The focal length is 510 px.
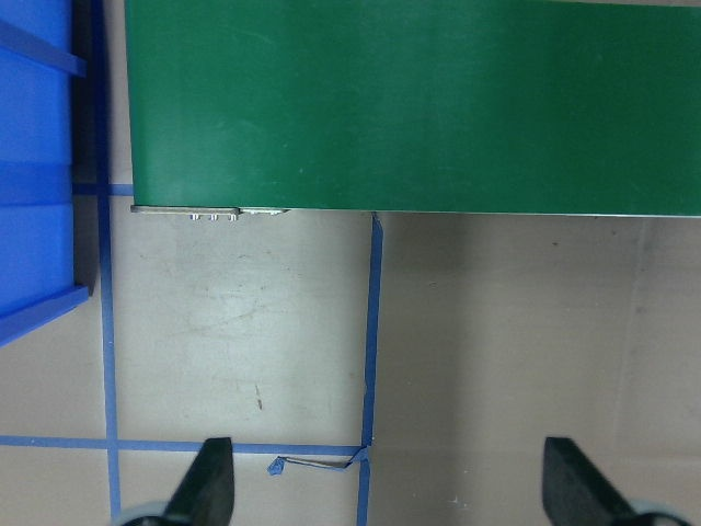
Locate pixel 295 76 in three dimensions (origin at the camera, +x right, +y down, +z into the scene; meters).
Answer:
(-0.041, -0.134, 0.359)

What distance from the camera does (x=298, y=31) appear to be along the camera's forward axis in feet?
1.161

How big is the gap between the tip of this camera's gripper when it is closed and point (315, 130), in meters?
0.259

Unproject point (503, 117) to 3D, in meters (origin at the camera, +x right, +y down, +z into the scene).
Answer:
(0.108, -0.106, 0.367)

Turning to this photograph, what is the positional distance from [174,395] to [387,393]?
19.7cm

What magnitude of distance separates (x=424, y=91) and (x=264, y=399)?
304 mm

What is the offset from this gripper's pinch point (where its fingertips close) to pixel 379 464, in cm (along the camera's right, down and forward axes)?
(1.3, 13.3, 32.7)

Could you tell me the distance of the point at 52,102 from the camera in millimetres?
387

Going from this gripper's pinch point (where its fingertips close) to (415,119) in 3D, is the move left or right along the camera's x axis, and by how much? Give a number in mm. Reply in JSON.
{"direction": "right", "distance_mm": 32}

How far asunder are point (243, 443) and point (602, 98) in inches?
16.60

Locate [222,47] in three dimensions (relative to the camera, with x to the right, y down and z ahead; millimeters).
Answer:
(-91, -152, 354)

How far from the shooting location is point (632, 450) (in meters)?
0.491

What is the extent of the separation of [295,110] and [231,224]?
130 mm

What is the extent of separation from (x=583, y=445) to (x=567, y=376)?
0.073m

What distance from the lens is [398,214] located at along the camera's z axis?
0.449 metres

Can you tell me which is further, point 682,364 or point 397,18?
point 682,364

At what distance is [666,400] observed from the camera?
483mm

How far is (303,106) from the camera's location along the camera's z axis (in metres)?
0.362

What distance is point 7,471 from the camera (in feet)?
1.576

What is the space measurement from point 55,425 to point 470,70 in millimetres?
477

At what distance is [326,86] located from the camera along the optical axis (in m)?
0.361

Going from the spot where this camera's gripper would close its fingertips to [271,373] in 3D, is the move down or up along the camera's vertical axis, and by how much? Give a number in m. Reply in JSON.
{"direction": "down", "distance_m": 0.042}

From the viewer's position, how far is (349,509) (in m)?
0.494

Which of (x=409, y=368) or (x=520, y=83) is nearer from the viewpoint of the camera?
(x=520, y=83)

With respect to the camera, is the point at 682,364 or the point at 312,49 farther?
the point at 682,364
